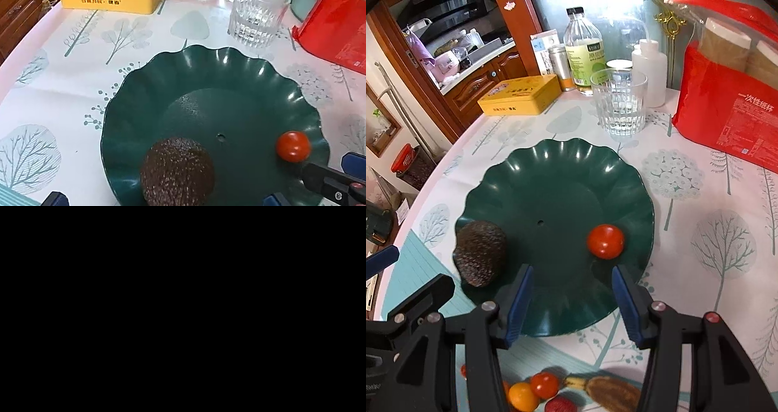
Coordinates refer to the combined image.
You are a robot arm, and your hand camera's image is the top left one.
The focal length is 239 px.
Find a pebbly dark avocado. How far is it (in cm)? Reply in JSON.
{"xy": [176, 183], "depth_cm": 16.6}
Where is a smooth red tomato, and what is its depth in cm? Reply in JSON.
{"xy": [293, 146], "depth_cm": 21.5}
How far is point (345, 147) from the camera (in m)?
0.248
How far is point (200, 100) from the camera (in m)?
0.268
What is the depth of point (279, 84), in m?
0.267
